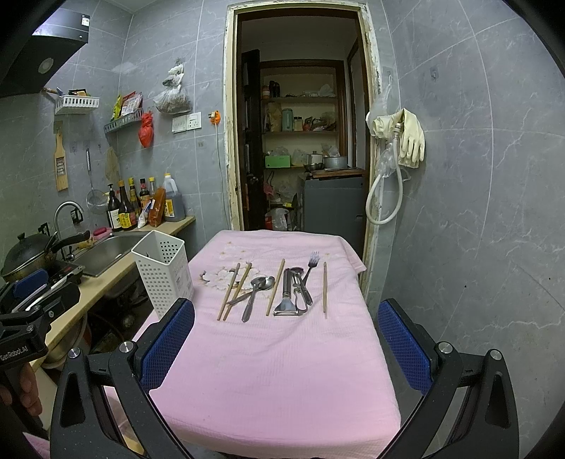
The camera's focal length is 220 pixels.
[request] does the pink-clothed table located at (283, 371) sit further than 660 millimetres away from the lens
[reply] no
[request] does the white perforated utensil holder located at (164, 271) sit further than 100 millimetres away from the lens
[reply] yes
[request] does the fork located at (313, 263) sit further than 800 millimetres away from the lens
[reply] no
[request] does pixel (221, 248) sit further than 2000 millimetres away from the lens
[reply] no
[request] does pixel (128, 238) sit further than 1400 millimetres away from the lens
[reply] no
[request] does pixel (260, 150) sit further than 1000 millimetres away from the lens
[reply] yes
